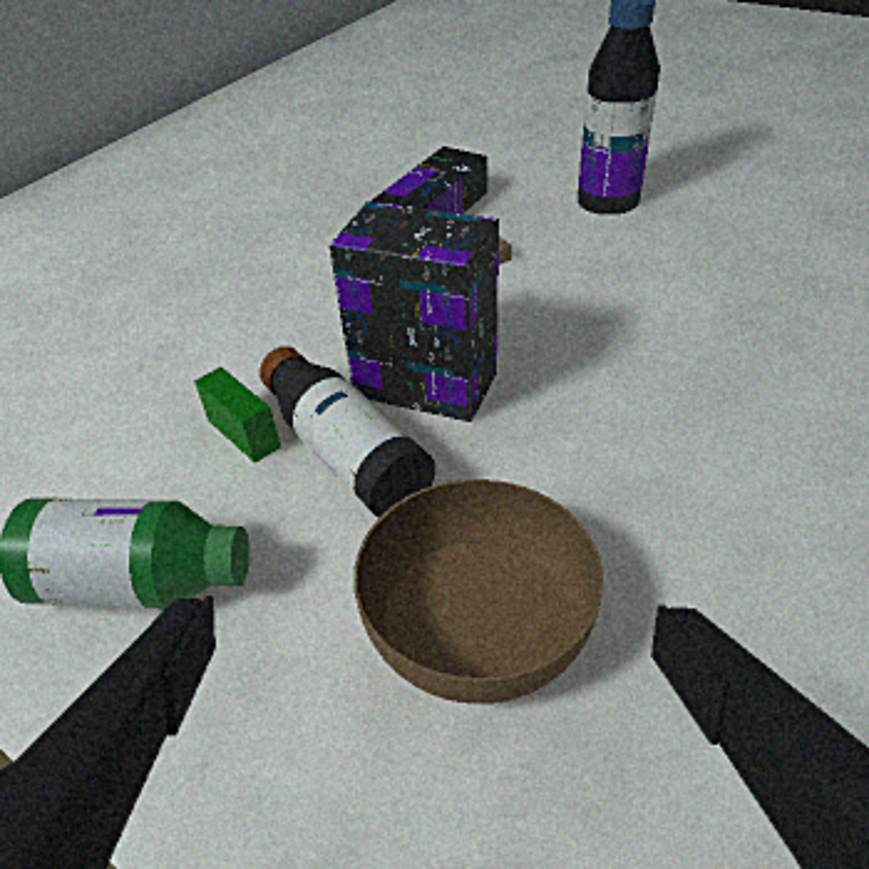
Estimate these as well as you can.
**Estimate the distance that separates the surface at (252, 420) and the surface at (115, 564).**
around 0.121 m

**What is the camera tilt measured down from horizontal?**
around 43°

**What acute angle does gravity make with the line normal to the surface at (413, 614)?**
around 0°

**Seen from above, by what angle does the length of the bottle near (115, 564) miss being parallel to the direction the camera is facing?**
around 84°

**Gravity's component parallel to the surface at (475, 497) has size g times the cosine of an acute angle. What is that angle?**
around 5°

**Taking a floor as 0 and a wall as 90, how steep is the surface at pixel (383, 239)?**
around 2°

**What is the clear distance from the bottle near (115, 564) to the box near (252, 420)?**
around 0.064 m

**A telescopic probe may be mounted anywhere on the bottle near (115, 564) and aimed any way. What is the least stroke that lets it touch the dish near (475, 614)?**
around 0.061 m

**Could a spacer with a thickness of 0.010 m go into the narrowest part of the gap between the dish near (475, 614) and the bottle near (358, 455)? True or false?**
true

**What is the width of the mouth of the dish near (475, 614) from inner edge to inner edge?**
around 0.109 m

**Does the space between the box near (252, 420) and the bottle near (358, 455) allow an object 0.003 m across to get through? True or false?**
true

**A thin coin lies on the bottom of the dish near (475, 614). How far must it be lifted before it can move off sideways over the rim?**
around 0.037 m

